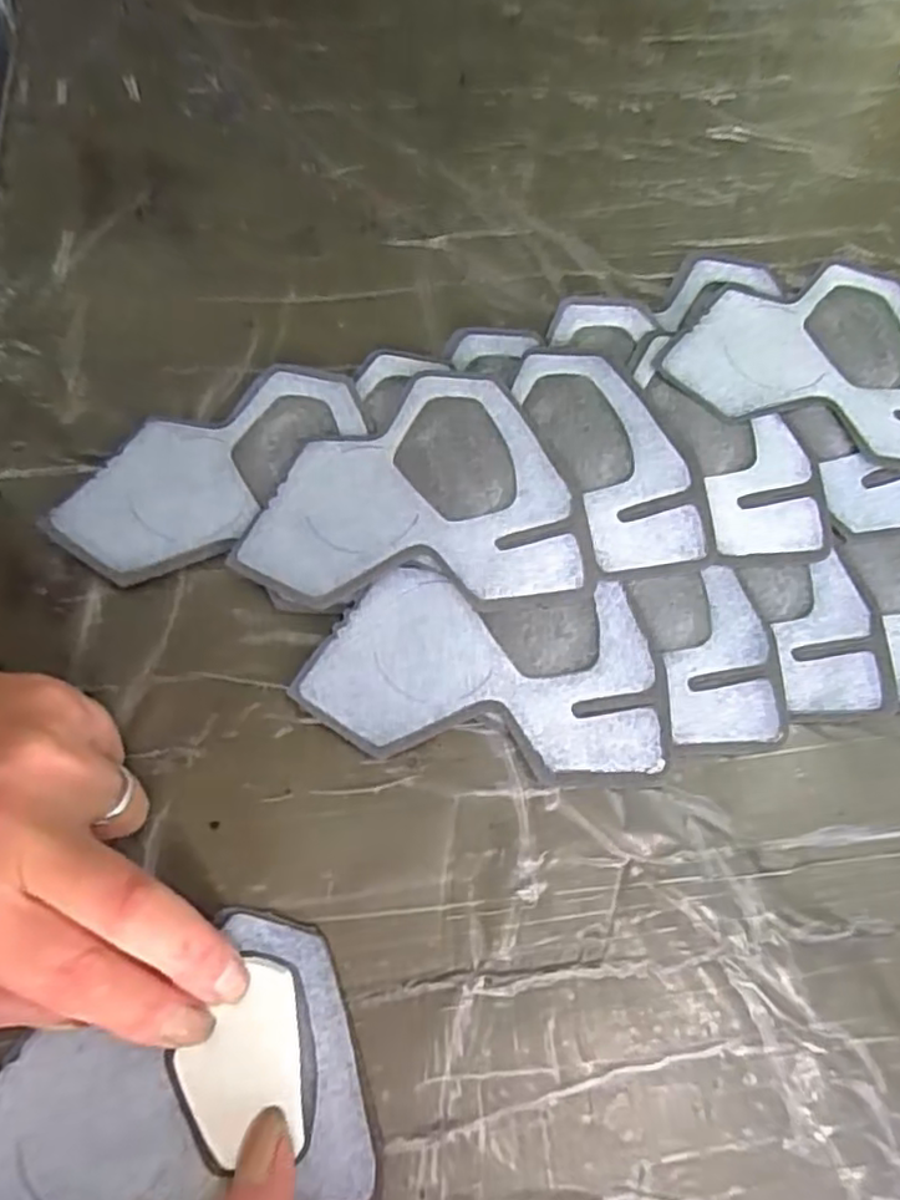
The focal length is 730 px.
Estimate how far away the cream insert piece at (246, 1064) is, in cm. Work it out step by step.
Edge pixels: (286, 966), (295, 1159)
Real size ≈ 6.0 cm
Apparent size = √((295 − 286)² + (1159 − 966)²) = 193 px
Distance from the camera = focal length × real size / apparent size = 730 × 6.0 / 193 = 22.7 cm
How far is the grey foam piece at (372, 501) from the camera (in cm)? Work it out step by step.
Edge pixels: (234, 554), (576, 538)
Real size ≈ 13.8 cm
Apparent size = √((576 − 234)² + (554 − 538)²) = 342 px
Distance from the camera = focal length × real size / apparent size = 730 × 13.8 / 342 = 29.5 cm
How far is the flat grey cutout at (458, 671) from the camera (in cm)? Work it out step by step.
Edge pixels: (292, 691), (660, 723)
Real size ≈ 13.8 cm
Apparent size = √((660 − 292)² + (723 − 691)²) = 369 px
Distance from the camera = focal length × real size / apparent size = 730 × 13.8 / 369 = 27.3 cm
